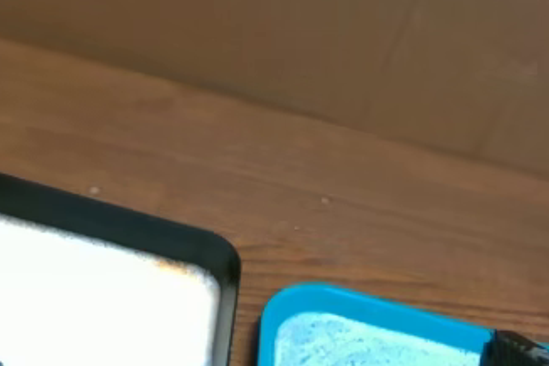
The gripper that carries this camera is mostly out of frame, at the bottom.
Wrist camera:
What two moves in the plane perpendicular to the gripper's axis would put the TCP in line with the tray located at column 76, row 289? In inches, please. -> 3.1 to the left, 5.0 down
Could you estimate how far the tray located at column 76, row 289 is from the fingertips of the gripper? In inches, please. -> 8.9
